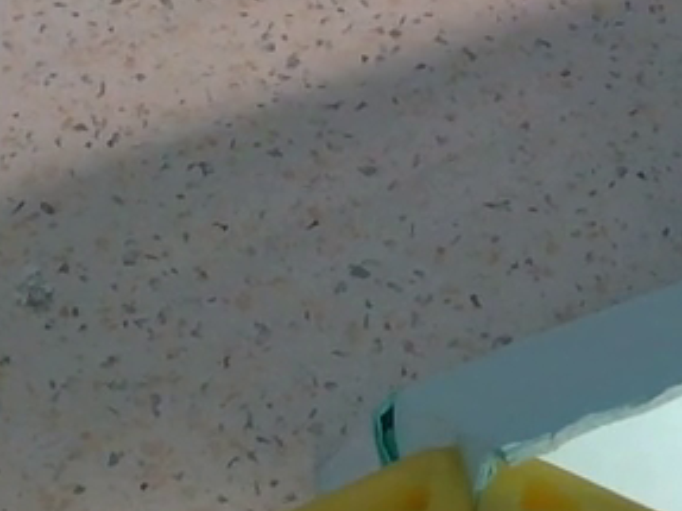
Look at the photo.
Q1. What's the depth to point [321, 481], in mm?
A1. 209mm.

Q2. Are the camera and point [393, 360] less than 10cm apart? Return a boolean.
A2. False

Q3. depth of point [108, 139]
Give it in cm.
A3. 22.9cm.

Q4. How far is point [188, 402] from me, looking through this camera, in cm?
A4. 21.4cm.

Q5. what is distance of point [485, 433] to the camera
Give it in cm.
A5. 9.3cm.

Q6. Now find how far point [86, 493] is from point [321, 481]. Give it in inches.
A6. 1.9in.

